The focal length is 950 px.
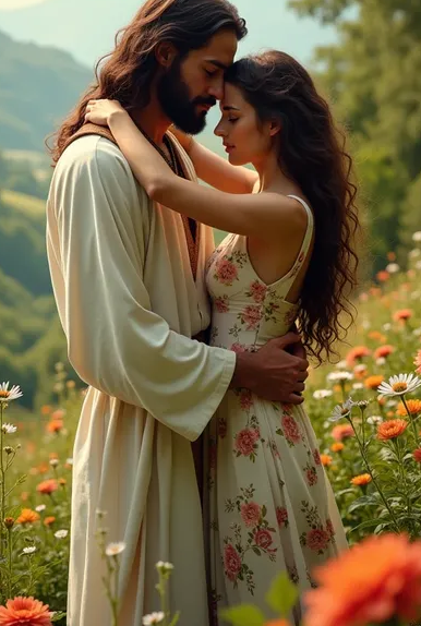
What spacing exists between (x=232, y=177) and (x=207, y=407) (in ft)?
3.32

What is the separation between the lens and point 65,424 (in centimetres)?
519

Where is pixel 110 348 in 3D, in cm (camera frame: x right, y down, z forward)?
(-23, 8, 222)

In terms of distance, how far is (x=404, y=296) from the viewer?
6.04 metres

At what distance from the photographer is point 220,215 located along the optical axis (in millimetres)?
2317

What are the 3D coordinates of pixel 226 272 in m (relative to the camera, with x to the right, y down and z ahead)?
(0.04, -0.11, 2.53)

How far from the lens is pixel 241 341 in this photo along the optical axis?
2.50m

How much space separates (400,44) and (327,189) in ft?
60.4

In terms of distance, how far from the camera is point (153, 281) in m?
2.37

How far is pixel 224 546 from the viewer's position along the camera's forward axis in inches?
93.3

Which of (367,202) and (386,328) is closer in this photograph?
(367,202)

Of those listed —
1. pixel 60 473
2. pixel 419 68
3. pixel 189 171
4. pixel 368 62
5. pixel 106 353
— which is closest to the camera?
pixel 106 353

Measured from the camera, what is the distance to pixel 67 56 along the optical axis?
179 ft

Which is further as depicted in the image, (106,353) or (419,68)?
(419,68)

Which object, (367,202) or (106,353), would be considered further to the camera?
(367,202)

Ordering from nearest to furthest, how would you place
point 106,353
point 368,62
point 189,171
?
1. point 106,353
2. point 189,171
3. point 368,62

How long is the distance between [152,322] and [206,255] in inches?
21.1

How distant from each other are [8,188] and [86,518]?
1378 inches

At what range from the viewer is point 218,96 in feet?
8.44

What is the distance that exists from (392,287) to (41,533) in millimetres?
4876

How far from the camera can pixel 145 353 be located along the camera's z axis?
7.23ft

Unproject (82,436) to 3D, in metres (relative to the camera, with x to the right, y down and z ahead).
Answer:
(-0.33, 0.32, 2.47)

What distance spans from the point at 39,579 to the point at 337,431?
42.4 inches
